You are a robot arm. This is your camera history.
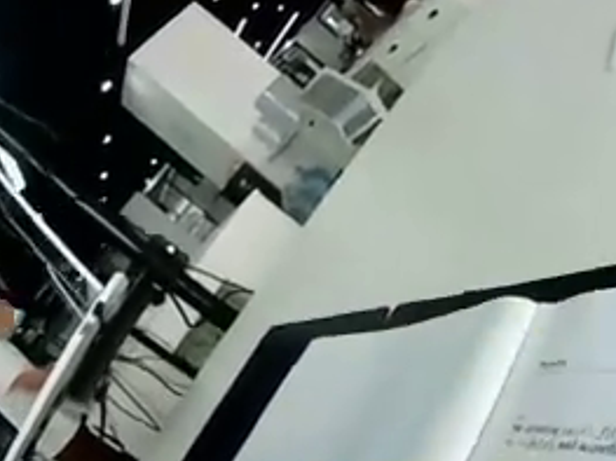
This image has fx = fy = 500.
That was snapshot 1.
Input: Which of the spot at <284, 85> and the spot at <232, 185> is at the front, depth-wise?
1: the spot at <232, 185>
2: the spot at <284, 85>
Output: 2
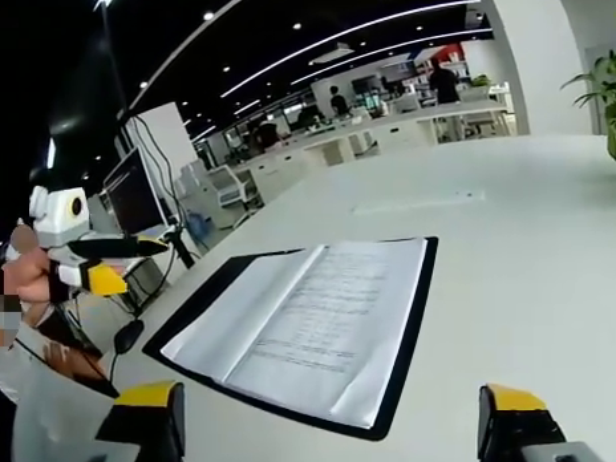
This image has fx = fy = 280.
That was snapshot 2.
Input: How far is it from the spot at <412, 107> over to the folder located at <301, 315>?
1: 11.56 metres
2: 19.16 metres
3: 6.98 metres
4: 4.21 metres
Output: 4
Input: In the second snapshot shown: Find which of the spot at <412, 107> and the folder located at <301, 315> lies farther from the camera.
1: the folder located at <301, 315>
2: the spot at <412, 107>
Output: 2
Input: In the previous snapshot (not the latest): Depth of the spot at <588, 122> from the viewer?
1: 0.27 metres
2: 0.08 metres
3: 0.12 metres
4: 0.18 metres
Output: 4
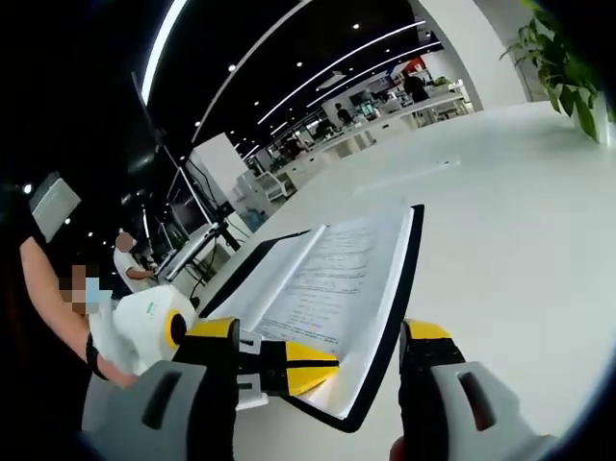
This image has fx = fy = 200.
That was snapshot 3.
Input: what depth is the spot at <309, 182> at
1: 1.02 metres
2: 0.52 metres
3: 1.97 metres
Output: 1
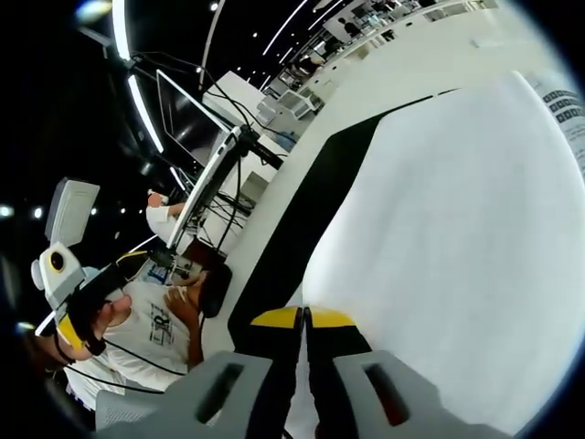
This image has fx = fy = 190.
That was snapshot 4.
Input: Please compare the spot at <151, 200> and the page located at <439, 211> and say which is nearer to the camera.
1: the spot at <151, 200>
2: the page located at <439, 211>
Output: 2
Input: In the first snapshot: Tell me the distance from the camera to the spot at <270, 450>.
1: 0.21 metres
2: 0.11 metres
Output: 1
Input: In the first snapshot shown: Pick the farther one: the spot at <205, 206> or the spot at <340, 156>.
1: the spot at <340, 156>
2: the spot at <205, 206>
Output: 2
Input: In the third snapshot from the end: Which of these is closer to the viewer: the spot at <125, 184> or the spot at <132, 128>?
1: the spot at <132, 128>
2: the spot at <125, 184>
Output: 2
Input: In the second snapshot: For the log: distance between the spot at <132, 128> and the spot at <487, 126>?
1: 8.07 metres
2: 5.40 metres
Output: 2
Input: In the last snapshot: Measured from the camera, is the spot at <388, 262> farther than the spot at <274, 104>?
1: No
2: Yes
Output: 1
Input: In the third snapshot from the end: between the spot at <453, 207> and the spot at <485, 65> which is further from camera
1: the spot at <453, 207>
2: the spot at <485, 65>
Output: 2
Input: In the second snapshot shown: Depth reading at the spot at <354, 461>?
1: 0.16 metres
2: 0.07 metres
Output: 1
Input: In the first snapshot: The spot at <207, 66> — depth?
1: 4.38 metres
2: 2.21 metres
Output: 1
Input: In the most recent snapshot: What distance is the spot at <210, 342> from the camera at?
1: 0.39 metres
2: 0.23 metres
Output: 2
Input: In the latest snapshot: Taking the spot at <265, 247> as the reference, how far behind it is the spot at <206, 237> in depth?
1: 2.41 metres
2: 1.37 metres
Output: 2
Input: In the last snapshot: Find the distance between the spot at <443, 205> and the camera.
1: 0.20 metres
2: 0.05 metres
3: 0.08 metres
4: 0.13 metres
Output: 3
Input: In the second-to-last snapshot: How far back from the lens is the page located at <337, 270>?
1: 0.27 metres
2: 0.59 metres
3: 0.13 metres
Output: 1
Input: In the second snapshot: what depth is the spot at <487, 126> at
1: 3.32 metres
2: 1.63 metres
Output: 1
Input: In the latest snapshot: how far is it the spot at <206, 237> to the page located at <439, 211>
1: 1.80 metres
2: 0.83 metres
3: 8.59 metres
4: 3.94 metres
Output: 1
